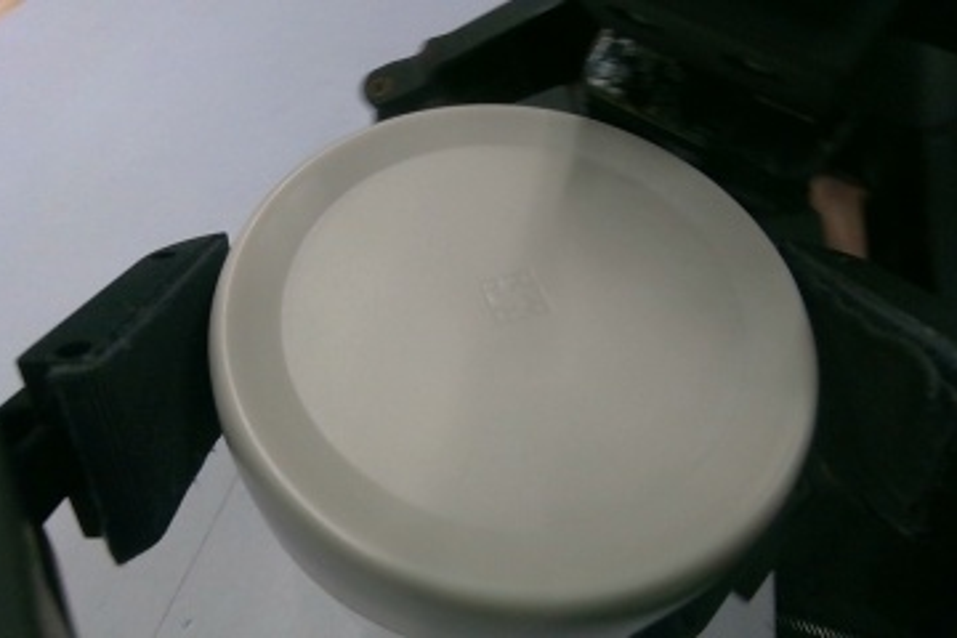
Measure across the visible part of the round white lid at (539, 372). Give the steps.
Actual size ~ 8.2 cm
Edges: (211, 372), (814, 372)
Size in the image = 814 - 211 = 603 px
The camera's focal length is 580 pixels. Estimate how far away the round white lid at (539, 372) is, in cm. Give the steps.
Distance from the camera = focal length * actual size / size in the image = 580 * 8.2 / 603 = 7.9 cm
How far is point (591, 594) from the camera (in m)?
0.06
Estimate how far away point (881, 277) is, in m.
0.08
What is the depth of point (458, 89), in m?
0.14
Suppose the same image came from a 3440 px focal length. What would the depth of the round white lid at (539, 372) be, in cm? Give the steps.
Distance from the camera = focal length * actual size / size in the image = 3440 * 8.2 / 603 = 46.8 cm
